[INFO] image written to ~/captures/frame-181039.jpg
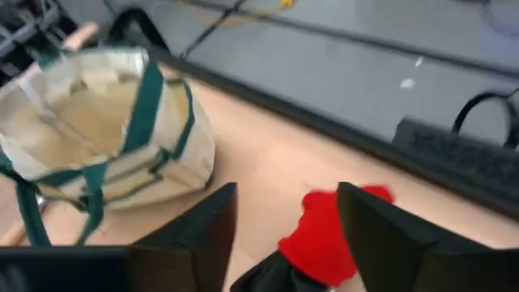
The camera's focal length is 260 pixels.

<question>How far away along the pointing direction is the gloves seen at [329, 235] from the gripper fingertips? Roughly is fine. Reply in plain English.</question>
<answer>Depth-wise, along the approach, the gloves seen at [329, 235] lies in front of the fingers by 7cm.</answer>
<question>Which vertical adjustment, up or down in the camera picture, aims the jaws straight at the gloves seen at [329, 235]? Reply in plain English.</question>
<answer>Judging by the wrist camera, the tool tip reaches alignment with the gloves seen at [329, 235] by moving down.</answer>
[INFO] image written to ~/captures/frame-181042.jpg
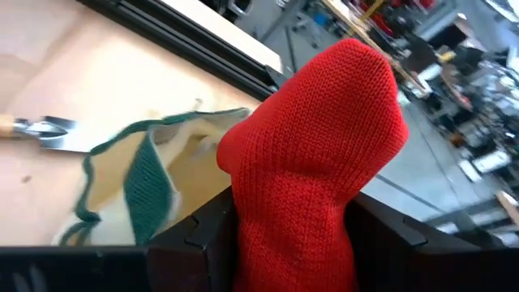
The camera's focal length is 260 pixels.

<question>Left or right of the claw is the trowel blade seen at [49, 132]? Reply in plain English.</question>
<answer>To reach the trowel blade seen at [49, 132], the hand has to go left.</answer>
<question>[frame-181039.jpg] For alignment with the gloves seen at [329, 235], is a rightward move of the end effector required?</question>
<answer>yes</answer>
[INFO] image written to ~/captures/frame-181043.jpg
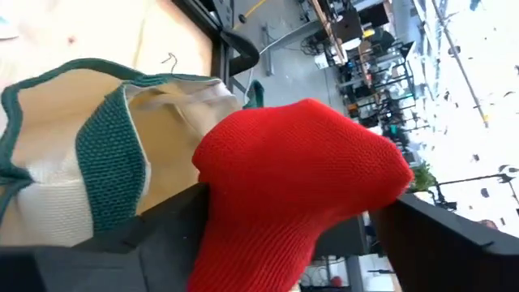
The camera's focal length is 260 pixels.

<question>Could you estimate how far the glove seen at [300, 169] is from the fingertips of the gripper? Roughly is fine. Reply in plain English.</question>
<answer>The straight-line distance between the gripper tips and the glove seen at [300, 169] is 3cm.</answer>
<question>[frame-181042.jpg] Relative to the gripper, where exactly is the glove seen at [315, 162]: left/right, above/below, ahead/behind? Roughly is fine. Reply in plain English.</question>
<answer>Using the gripper's own axes, the move from the fingertips to the glove seen at [315, 162] is 1cm right, 3cm up and 3cm back.</answer>
